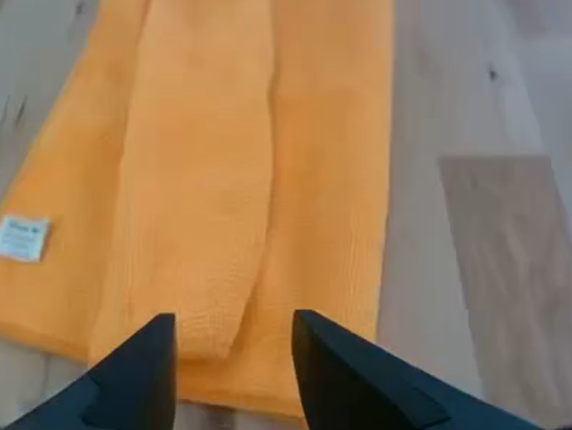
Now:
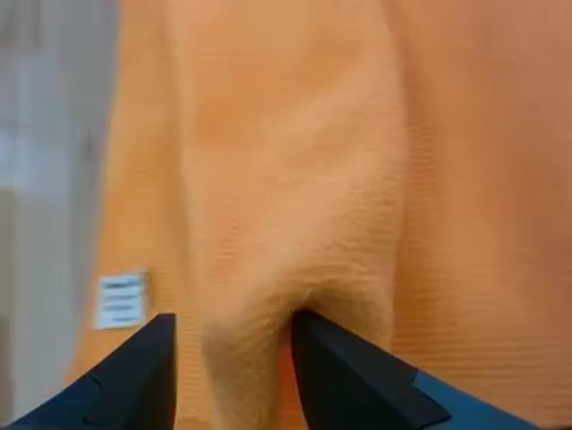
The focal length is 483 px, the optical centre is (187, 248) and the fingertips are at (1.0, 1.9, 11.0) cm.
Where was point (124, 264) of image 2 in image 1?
[32, 212]
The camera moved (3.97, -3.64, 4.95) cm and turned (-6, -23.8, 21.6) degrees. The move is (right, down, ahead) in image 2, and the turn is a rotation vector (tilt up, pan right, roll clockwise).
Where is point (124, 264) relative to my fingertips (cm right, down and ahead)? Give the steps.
In image 1: (32, 212)
Lens distortion: small
With the camera's turn undone = (32, 212) rotated by (6, 23.8, -21.6) degrees = (221, 185)
Parallax in x = 221 - 124 = 97 px
Pixels from centre = 221 - 187 = 34 px
Depth = (focal length * move right - pixels from centre * move ahead) / parallax = (483 * 3.97 - 34 * 4.95) / 97 = (1917.51 - 168.3) / 97 = 1749.21 / 97 = 18.0 cm
Right of the camera = (x - centre x) * depth / focal length = (124 - 187) * 18.0 / 483 = -2.3 cm
Down from the camera = (y - centre y) * depth / focal length = (264 - 248) * 18.0 / 483 = 0.6 cm
Offset = (right, down, depth) - fingertips = (-2.3, 0.6, 18.0) - (1.0, 1.9, 11.0) = (-3.3, -1.3, 7.0) cm
Is that point where the fingertips would close? no
